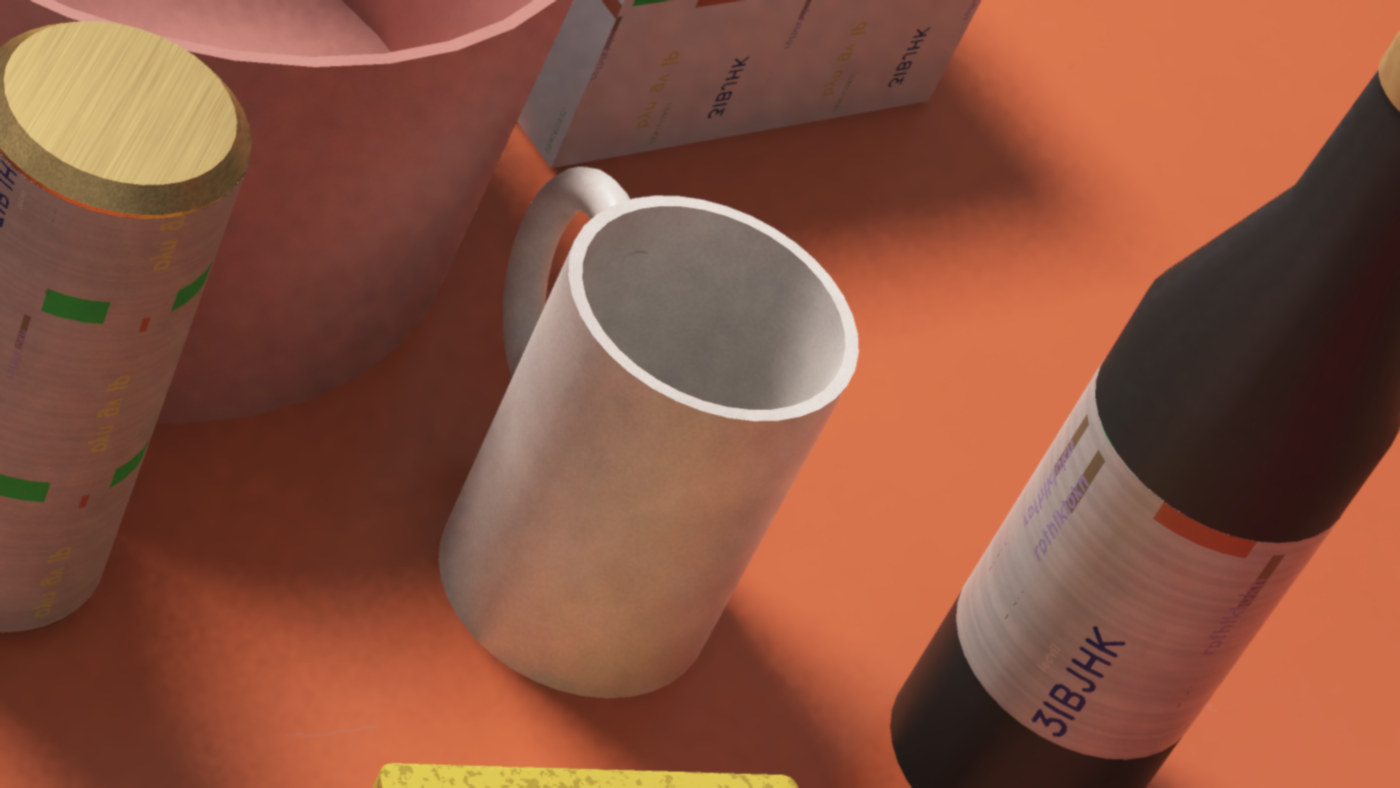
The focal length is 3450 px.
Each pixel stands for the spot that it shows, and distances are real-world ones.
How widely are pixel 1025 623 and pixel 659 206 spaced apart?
0.121 m

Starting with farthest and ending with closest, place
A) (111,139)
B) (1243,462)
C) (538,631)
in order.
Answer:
(538,631) > (1243,462) > (111,139)

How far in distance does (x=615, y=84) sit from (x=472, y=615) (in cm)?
17.2

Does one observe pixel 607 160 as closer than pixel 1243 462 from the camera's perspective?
No

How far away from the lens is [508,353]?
811mm

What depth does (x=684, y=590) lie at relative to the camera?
2.488 feet

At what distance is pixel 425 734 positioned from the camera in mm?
756

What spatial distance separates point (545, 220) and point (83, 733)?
0.529ft

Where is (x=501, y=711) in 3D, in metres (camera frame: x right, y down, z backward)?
(-0.044, 0.071, -0.768)

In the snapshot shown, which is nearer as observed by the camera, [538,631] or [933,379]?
[538,631]

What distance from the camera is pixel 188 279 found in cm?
67.0

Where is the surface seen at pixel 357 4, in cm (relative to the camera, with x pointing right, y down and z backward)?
(-9.0, -10.2, -90.8)

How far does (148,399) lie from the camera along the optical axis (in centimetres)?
69.3

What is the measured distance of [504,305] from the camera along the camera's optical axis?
811mm

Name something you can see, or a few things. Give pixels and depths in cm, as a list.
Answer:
- mug (627, 463): 72.9 cm

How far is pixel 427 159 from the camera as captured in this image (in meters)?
0.764

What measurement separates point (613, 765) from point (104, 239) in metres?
0.188

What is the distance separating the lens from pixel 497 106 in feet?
2.541
